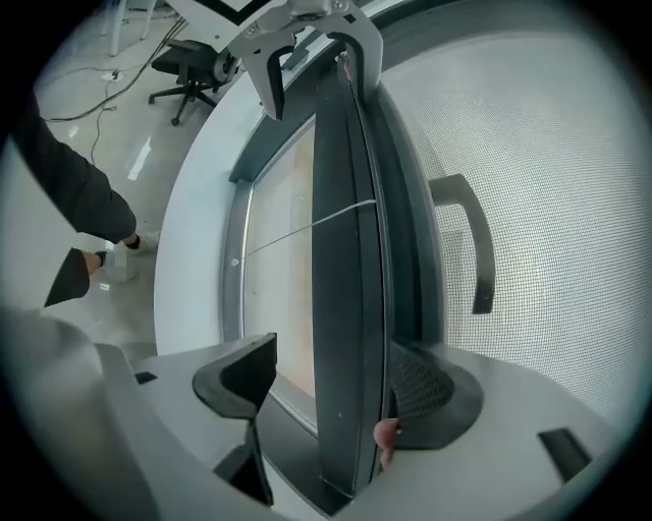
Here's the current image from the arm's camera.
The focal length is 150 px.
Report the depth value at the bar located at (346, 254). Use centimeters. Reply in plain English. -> The camera is 13.8 cm from the bar located at (346, 254).
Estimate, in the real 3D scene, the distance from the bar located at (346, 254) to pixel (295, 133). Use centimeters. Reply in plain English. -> About 55.8 cm, straight-line.
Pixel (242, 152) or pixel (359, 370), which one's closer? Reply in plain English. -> Pixel (359, 370) is nearer.
